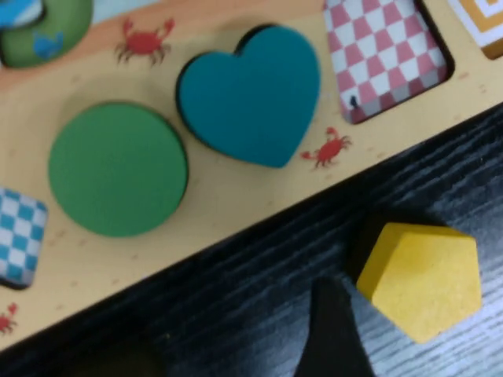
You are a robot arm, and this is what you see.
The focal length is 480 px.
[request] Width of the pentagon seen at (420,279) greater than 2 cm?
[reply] yes
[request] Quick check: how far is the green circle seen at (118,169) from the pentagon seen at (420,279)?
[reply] about 9.3 cm
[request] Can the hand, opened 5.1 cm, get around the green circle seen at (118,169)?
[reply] yes
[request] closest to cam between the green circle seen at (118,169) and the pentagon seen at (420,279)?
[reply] the green circle
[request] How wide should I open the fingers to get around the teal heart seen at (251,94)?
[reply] about 3.5 cm
